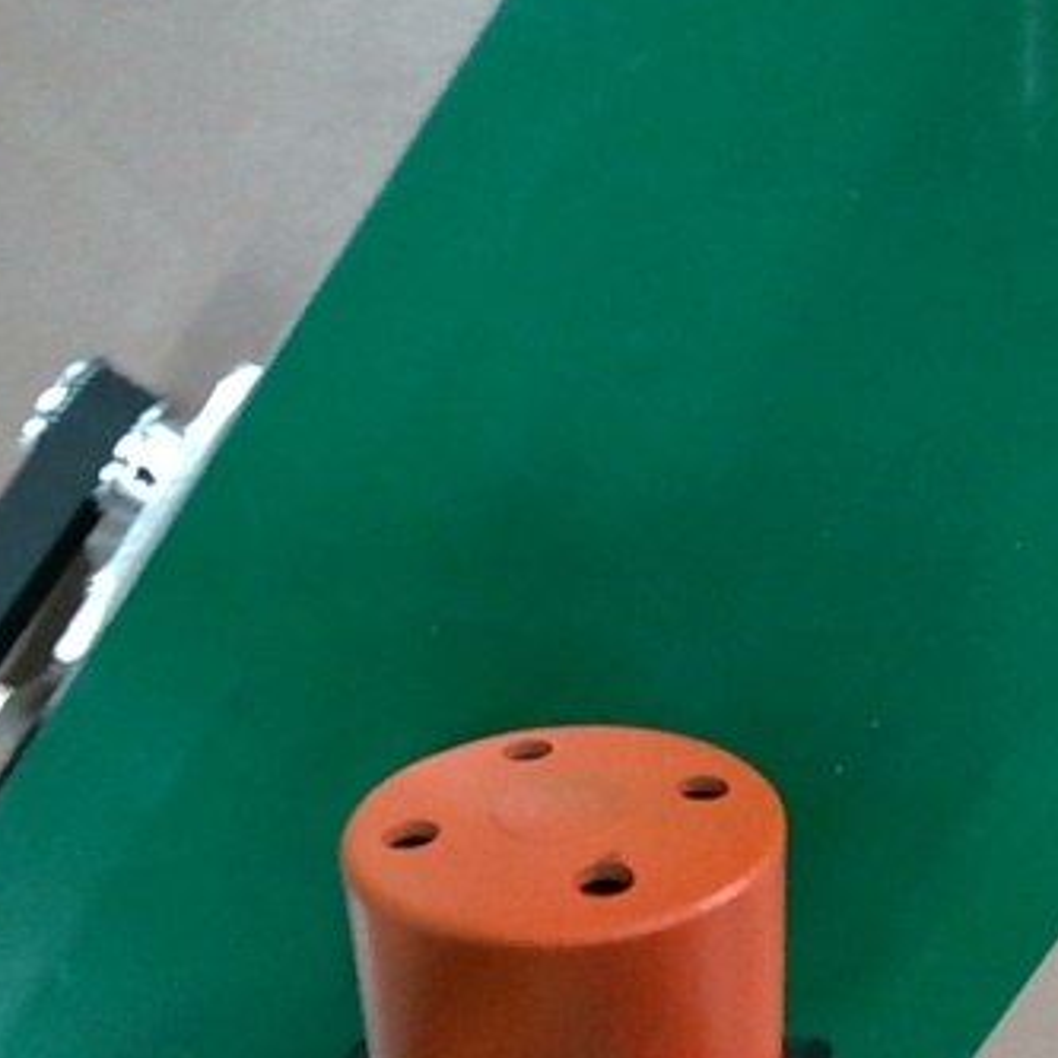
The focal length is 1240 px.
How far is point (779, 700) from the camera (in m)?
0.18
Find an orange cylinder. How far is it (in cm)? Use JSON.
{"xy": [567, 888], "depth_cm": 11.3}
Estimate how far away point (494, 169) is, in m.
0.16
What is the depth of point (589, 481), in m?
0.17
